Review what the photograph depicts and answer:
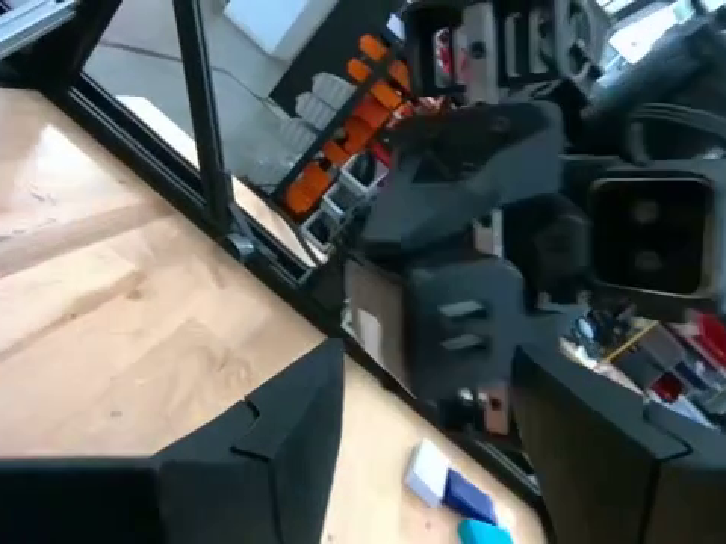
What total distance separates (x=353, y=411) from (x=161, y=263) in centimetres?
21.6

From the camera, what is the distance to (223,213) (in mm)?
508

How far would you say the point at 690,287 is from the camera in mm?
166

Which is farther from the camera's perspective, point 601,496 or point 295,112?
point 295,112

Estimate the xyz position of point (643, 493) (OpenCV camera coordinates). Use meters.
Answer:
(0.035, 0.028, 0.060)

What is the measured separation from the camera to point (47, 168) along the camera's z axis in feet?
1.366

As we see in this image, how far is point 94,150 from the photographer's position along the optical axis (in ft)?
1.609

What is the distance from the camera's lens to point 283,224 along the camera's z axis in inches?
26.14

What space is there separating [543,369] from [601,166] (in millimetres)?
124

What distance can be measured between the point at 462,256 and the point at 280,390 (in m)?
0.064

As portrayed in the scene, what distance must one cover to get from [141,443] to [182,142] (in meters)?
0.476

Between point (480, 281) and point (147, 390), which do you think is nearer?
point (480, 281)

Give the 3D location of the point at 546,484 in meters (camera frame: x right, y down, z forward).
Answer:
(0.034, 0.039, 0.088)

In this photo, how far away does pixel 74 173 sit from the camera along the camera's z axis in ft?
1.439

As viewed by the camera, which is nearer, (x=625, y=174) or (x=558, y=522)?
(x=558, y=522)

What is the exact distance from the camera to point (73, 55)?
48.6 centimetres

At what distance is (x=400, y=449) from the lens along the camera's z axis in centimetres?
46.4
